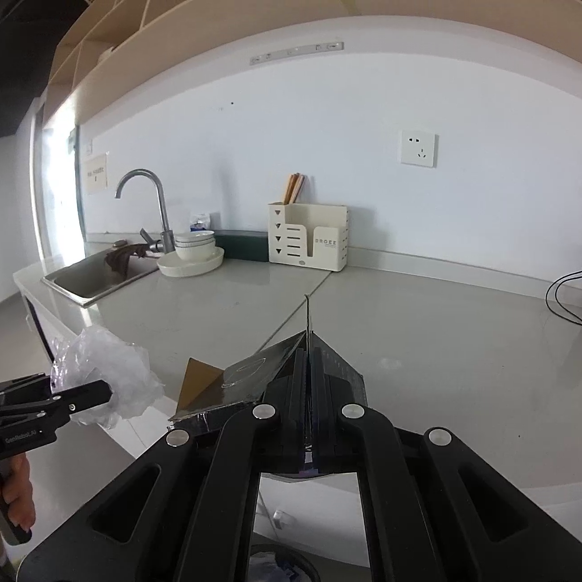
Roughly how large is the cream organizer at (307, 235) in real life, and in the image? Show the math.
True size ≈ 18.8 cm
Edge pixels: (268, 234), (347, 238)
Size in the image = sqrt((347 - 268)^2 + (238 - 234)^2) = 79 px
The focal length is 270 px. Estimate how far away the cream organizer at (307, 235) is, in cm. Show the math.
Depth = focal length * true size / size in the image = 270 * 18.8 / 79 = 64.3 cm
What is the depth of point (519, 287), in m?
0.535
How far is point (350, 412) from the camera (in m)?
0.077
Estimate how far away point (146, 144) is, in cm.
76.0
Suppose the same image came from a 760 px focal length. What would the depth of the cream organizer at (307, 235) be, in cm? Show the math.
Depth = focal length * true size / size in the image = 760 * 18.8 / 79 = 180.9 cm
